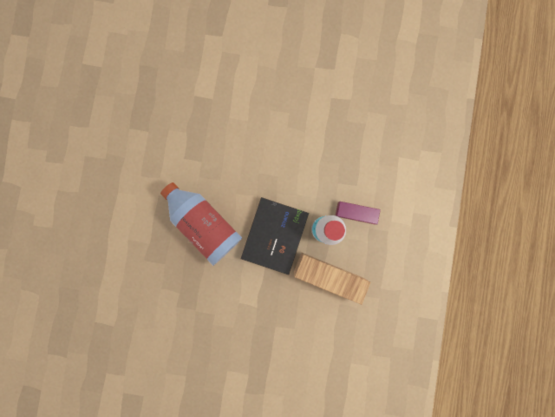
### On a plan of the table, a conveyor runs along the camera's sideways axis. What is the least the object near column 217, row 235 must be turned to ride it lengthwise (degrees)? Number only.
46

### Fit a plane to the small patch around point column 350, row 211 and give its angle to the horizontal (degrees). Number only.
0

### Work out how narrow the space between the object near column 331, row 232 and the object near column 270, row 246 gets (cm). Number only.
1.4

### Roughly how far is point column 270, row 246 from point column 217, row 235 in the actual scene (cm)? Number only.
9.9

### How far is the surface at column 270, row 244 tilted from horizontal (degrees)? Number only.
0

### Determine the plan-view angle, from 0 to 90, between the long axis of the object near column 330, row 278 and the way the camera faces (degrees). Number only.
67

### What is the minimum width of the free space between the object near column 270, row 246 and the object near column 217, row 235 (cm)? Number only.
0.9

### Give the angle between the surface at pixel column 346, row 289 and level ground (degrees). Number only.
0

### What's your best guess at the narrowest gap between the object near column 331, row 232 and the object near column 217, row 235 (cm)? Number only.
12.4

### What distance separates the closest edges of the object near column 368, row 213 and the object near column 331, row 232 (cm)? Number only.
0.7

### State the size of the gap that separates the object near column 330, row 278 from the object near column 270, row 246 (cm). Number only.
0.8

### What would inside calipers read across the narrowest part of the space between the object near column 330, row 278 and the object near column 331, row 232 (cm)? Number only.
3.1

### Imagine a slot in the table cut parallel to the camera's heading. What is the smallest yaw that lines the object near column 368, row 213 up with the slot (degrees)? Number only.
78

